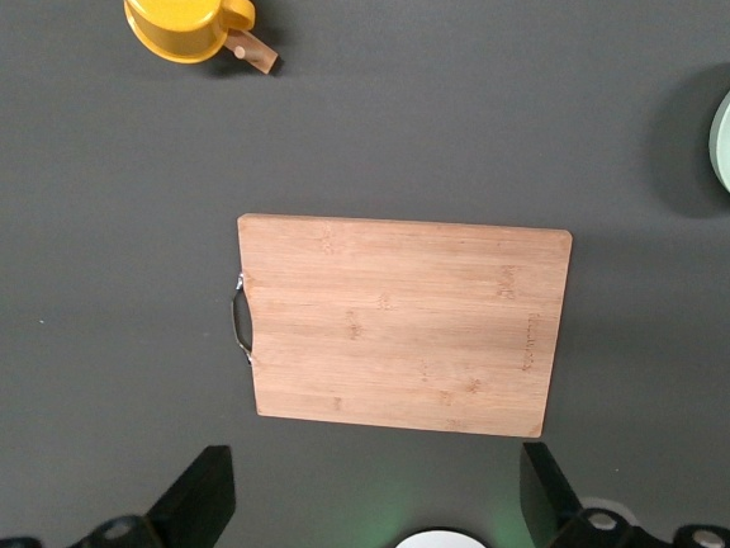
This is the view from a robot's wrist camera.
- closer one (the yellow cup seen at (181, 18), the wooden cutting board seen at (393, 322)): the yellow cup
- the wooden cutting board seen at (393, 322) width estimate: 32.4 cm
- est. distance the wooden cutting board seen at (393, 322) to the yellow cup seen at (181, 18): 32.0 cm
